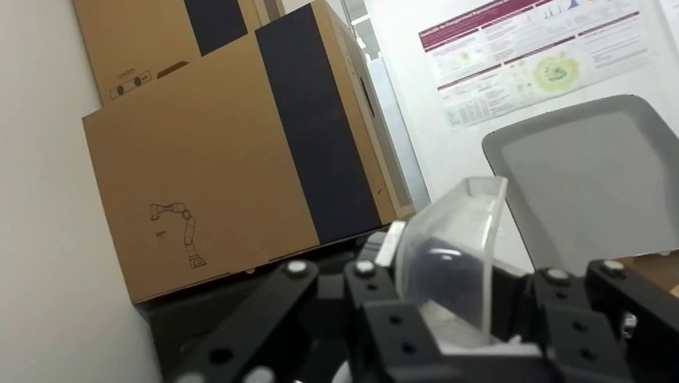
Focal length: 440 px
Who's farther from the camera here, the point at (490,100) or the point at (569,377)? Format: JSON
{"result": "point at (490,100)"}
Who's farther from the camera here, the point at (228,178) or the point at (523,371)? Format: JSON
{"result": "point at (228,178)"}
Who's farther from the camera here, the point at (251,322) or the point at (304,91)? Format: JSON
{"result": "point at (304,91)"}
